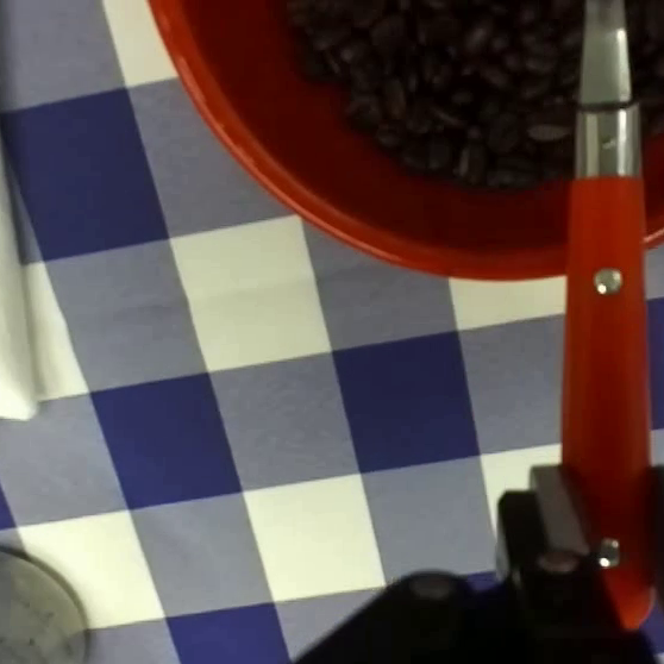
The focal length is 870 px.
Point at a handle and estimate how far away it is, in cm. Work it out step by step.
Pixel: (605, 420)
Endpoints: (563, 402), (648, 401)
Apparent size = √((648 - 563)² + (402 - 401)²) = 85 px
Actual size ≈ 1.6 cm
Distance = focal length · actual size / apparent size = 870 · 1.6 / 85 = 16.4 cm
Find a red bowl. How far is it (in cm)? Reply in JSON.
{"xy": [434, 227], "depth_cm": 21.8}
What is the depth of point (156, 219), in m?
0.259
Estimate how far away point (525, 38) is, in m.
0.223
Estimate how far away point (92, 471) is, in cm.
29.1
